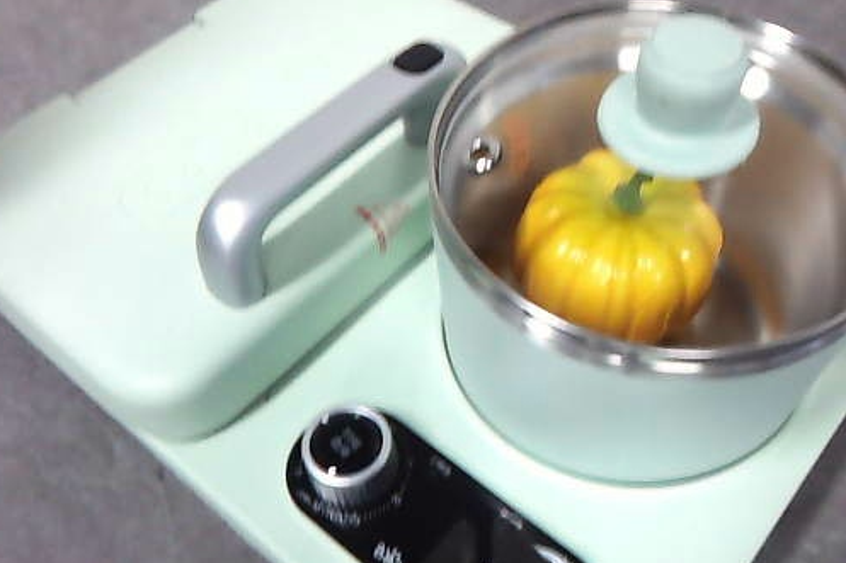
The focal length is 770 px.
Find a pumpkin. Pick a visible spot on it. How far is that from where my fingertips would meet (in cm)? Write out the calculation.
Where the fingertips would meet: at (486, 548), depth: about 12.3 cm
Pumpkin: at (620, 244), depth: about 28.8 cm
Ahead = object depth - fingertip depth = 28.8 - 12.3 = 16.5 cm
Right of the fingertips: about 5.2 cm
Down from the fingertips: about -7.5 cm
Total distance = sqrt(ahead^2 + right^2 + down^2) = sqrt(16.5^2 + 5.2^2 + (-7.5)^2) = 18.9 cm
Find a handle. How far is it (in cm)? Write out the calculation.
Position in the image: (407, 85)
Opposite edges: (202, 277), (446, 46)
Size in the image = sqrt((446 - 202)^2 + (277 - 46)^2) = 336 px
True size: about 13.5 cm
Depth = focal length * true size / size in the image = 770 * 13.5 / 336 = 30.9 cm
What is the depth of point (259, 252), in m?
0.286
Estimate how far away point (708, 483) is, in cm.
29.1
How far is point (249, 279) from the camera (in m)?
0.286
